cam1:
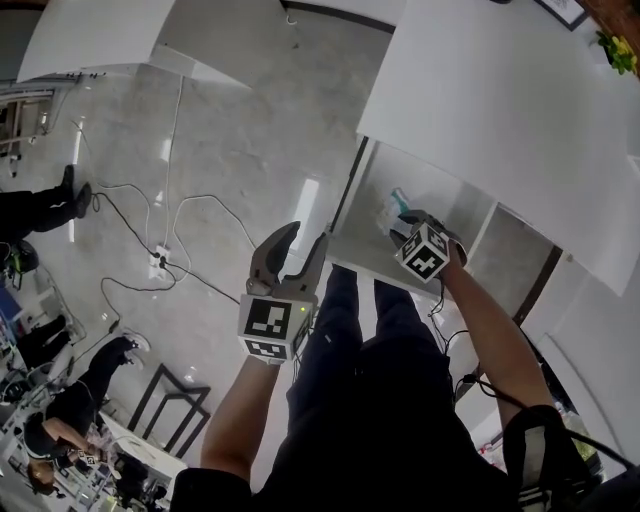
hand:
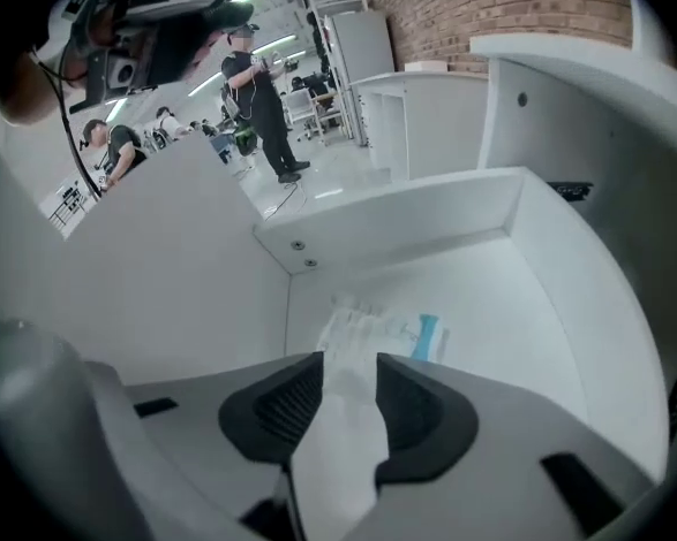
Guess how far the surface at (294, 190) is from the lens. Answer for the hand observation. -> About 65.9 inches
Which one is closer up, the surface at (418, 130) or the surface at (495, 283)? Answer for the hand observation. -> The surface at (495, 283)
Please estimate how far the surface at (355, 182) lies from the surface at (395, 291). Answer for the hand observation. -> About 60.5 inches
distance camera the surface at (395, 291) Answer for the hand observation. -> About 7.0 inches
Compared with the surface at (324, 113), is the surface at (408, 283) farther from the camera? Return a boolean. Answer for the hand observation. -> False
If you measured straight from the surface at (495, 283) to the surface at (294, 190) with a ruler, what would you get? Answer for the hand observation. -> About 72.7 inches
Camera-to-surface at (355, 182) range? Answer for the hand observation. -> About 58.0 inches
